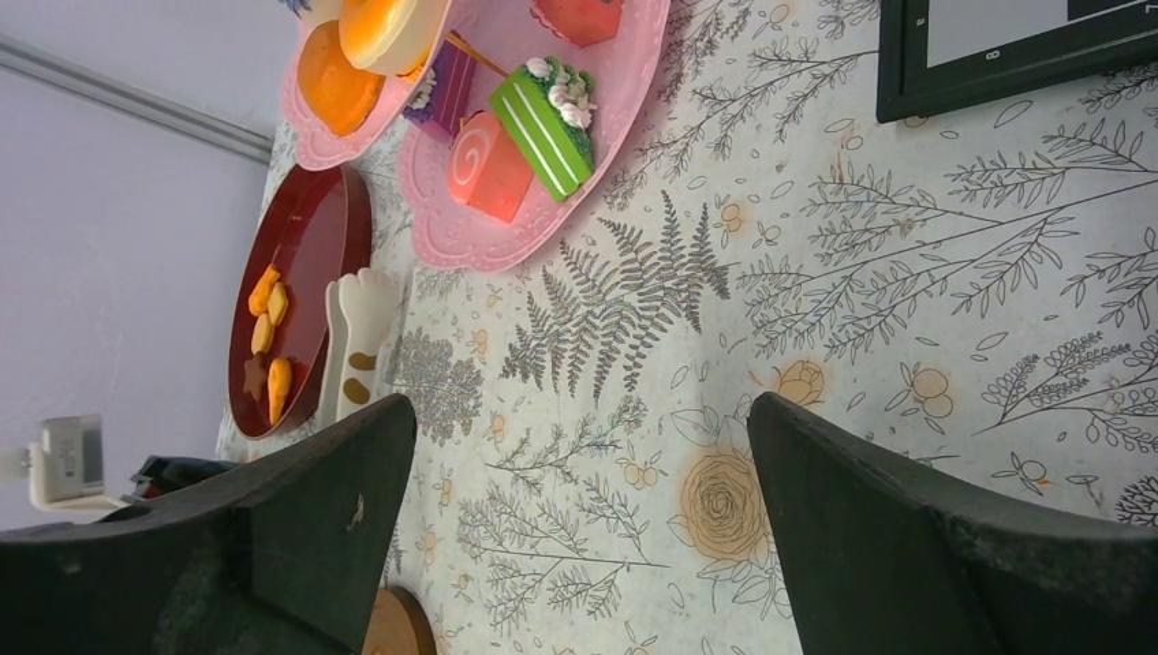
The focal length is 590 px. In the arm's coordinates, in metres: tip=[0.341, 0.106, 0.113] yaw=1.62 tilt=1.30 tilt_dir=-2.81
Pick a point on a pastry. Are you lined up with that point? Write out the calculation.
Pastry: pixel (339, 88)
Going straight down, the gripper lands at: (786, 444)
Gap right in the image ≈ -0.163 m
Gap up in the image ≈ 0.187 m
Image right, in the arm's axes = (cos(yaw), sin(yaw)) = (cos(1.62), sin(1.62)) = (-0.049, 0.999)
Image up, in the arm's axes = (-sin(yaw), cos(yaw)) = (-0.999, -0.049)
Move = gap right × image right + gap up × image up = -0.163 × (-0.049, 0.999) + 0.187 × (-0.999, -0.049) = (-0.179, -0.172) m
Target = tip + move = (0.341, 0.106) + (-0.179, -0.172) = (0.162, -0.066) m
Length of the move = √((-0.179)² + (-0.172)²) = 0.248 m
Lined up (within 0.02 m)? 0.248 ≥ 0.02, so no
